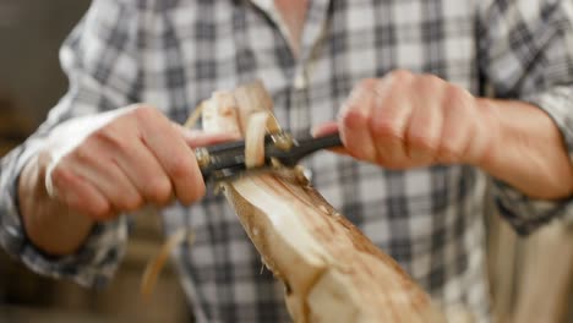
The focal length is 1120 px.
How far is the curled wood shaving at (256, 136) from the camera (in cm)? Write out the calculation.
Endpoints: (259, 111), (251, 168)
Physical size ≈ 3.5 cm
Size in the image = √((259 − 251)² + (168 − 111)²) = 58 px
Distance = focal length × physical size ÷ size in the image = 1120 × 3.5 ÷ 58 = 67.6 cm
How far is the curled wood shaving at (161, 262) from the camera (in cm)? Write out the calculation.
Endpoints: (188, 228), (141, 291)
Physical size ≈ 5.5 cm
Size in the image = √((188 − 141)² + (291 − 228)²) = 79 px
Distance = focal length × physical size ÷ size in the image = 1120 × 5.5 ÷ 79 = 78.0 cm
